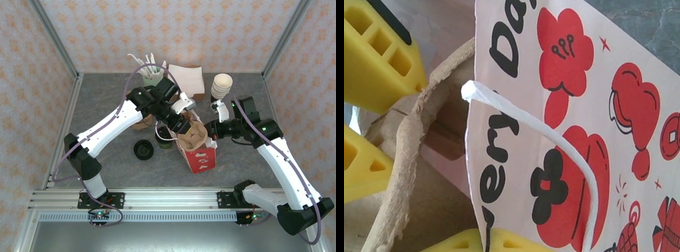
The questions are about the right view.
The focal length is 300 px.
From the viewpoint of this photo, the point at [507, 171] is 9 centimeters away.
Along the camera's viewing axis, the point at [476, 112] is 8 centimeters out.
In this photo, of the point at [471, 143] and the point at [583, 234], the more distant one is the point at [583, 234].
The straight-line distance between the point at [385, 11] and the point at [476, 112] is 8 centimeters.
A straight line from the point at [583, 234] to the point at [355, 56] would be 12 centimeters long.
Relative to the camera, the point at [355, 56] sits at a depth of 11 centimeters.
